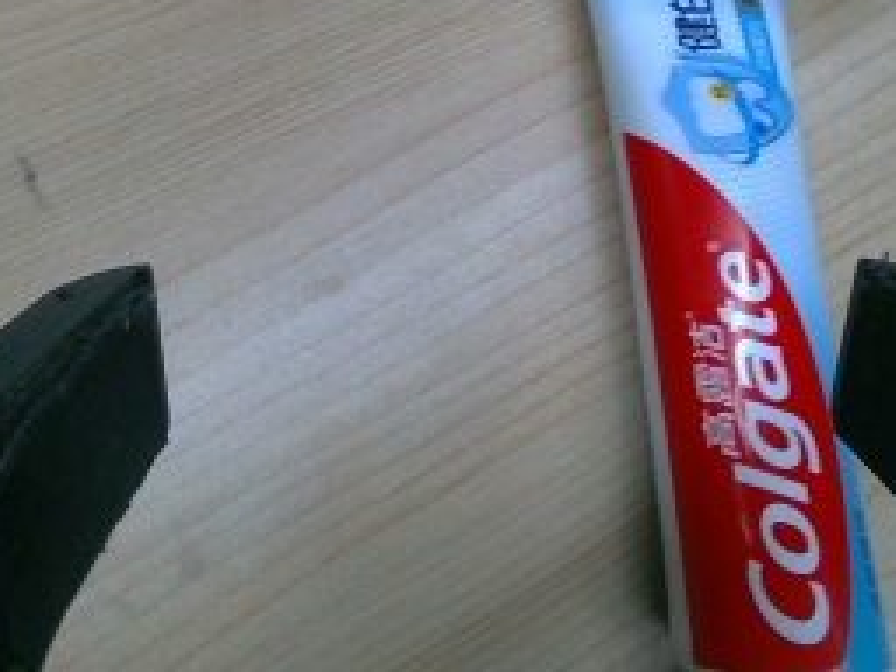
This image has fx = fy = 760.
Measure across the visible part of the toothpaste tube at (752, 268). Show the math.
True span ≈ 3.8 cm
Edges: (634, 286), (817, 259)
Span in the image = √((817 − 634)² + (286 − 259)²) = 185 px
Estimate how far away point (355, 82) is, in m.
0.196
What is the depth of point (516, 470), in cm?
17.1
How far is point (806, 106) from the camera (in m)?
0.194
